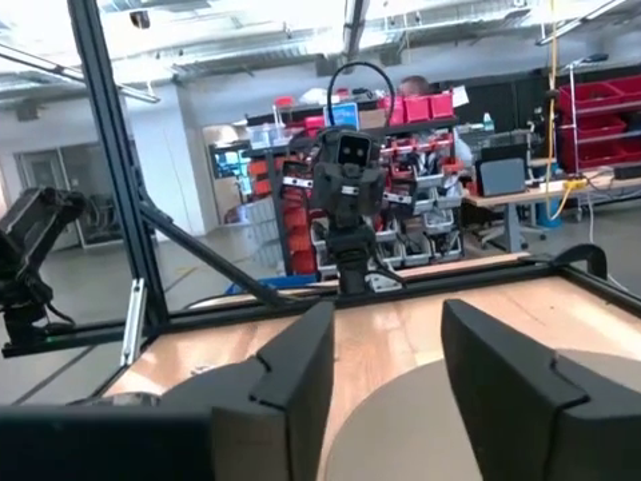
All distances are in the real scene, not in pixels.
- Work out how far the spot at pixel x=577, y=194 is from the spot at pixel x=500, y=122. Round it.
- About 2.4 m.
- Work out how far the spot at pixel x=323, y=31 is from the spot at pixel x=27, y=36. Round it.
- About 2.9 m.
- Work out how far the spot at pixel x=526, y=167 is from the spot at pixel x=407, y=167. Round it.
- About 0.7 m.
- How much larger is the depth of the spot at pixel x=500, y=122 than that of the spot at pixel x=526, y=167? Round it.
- About 2.1 m.
